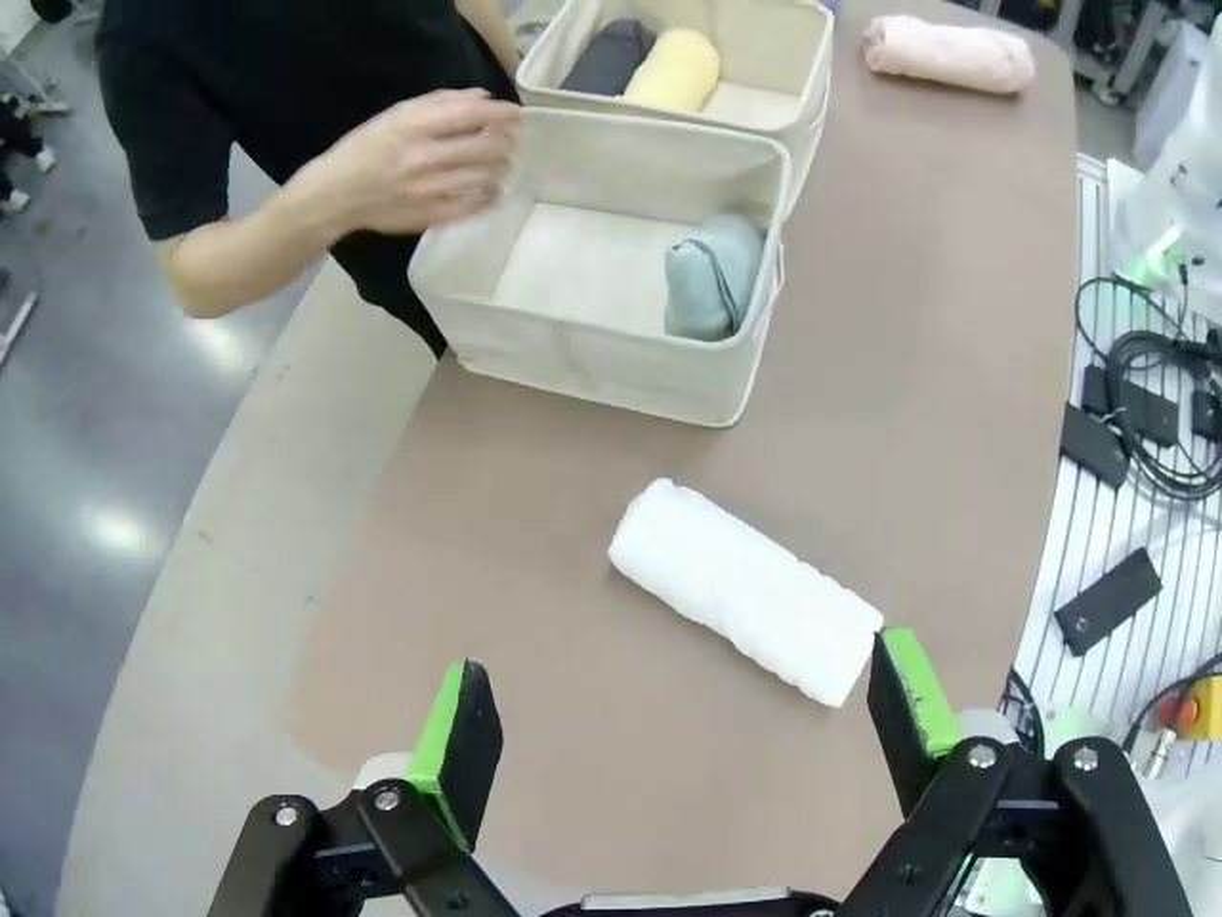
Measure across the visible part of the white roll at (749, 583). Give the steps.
True span ~ 7.9 cm
Endpoints: (718, 633), (776, 543)
Apparent span = sqrt((776 - 718)**2 + (633 - 543)**2) = 107 px
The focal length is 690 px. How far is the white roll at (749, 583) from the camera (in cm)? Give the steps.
Depth = focal length * true span / apparent span = 690 * 7.9 / 107 = 50.9 cm
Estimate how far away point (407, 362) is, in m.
1.704
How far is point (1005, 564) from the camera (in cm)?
53.1
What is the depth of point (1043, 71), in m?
0.709
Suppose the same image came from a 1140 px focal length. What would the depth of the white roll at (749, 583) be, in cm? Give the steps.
Depth = focal length * true span / apparent span = 1140 * 7.9 / 107 = 84.2 cm
